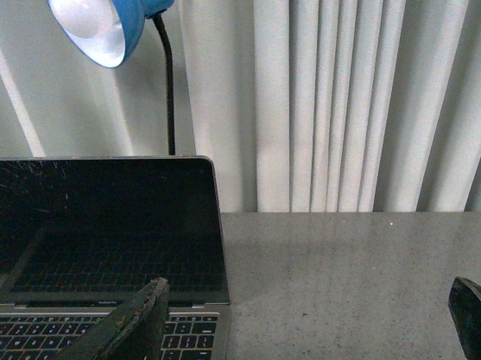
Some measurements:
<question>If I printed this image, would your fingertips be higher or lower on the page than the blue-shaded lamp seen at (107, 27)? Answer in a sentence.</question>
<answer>In the image, the fingertips appear lower than the blue-shaded lamp seen at (107, 27).</answer>
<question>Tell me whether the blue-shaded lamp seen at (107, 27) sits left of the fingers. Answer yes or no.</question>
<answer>yes</answer>
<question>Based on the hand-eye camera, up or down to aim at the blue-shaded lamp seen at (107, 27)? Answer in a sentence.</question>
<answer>To point straight at the blue-shaded lamp seen at (107, 27), the robot's hand shifts in its camera picture up.</answer>
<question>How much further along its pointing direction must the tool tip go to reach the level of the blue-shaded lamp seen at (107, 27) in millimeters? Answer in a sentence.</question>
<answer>The forward offset of the blue-shaded lamp seen at (107, 27) from the gripper's fingertips along the gripper's axis is 332 mm.</answer>
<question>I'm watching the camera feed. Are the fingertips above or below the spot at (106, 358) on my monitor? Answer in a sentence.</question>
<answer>The fingertips appear above the spot at (106, 358) in the camera image.</answer>
